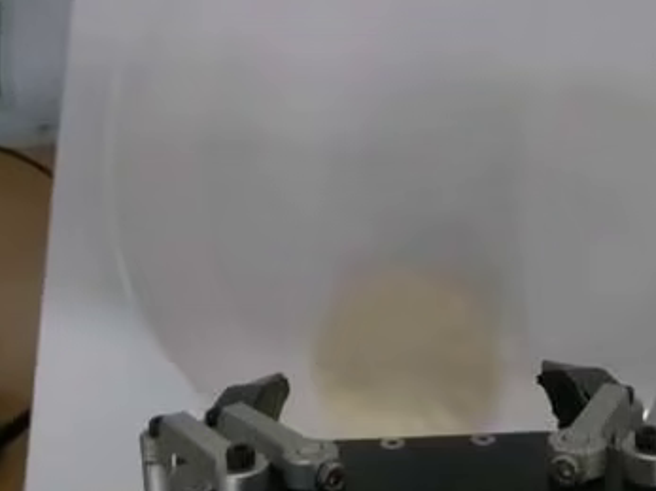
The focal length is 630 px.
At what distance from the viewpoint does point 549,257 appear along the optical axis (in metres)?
0.278

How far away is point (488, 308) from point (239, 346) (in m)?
0.114

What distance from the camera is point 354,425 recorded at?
28.0cm

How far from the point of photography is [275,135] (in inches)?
11.27

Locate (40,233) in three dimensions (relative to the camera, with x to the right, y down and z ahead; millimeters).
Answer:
(-465, -20, 1056)

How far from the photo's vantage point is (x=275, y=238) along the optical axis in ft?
0.938

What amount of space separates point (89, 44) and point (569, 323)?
25.7 cm

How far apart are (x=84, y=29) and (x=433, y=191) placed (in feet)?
0.589

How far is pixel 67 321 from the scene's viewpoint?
293 mm

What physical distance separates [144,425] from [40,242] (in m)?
0.861

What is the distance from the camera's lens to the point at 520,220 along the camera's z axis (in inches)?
11.01

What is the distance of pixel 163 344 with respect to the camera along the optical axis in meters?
0.284

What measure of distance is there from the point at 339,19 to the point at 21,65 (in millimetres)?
670

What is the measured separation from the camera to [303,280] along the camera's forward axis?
0.285m

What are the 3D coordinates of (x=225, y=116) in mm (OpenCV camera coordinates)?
(-45, -58, 286)

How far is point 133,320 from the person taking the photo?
29.1cm

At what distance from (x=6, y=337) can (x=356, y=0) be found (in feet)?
3.194

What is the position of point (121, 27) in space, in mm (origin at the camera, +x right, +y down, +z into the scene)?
(-95, -102, 297)
